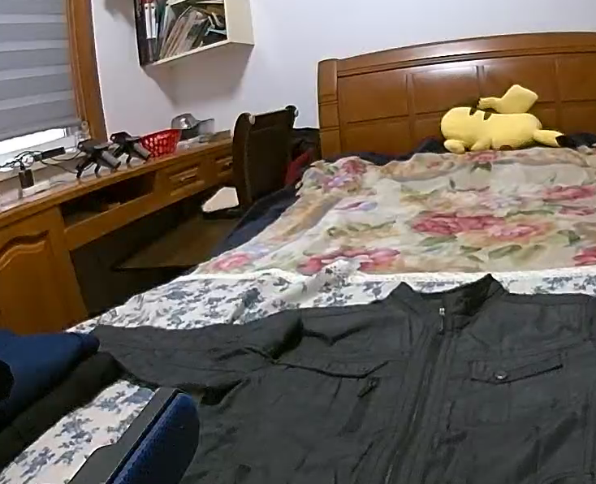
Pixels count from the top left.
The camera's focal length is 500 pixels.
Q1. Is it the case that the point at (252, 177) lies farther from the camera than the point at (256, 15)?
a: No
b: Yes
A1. a

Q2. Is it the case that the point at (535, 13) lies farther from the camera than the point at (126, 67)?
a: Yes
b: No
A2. b

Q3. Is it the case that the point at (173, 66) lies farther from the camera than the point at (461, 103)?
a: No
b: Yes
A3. b

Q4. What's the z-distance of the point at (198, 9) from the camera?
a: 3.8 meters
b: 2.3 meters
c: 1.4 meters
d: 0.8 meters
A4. b

